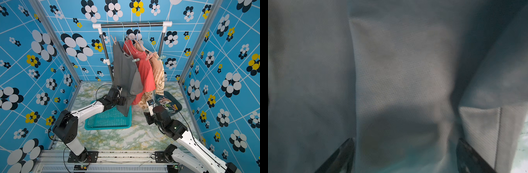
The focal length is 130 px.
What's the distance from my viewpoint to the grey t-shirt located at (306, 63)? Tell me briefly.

Maybe 129 mm.

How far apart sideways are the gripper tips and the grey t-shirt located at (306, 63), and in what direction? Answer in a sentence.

That's 95 mm left.

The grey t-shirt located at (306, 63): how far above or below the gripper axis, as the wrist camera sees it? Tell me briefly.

A correction of 37 mm up.

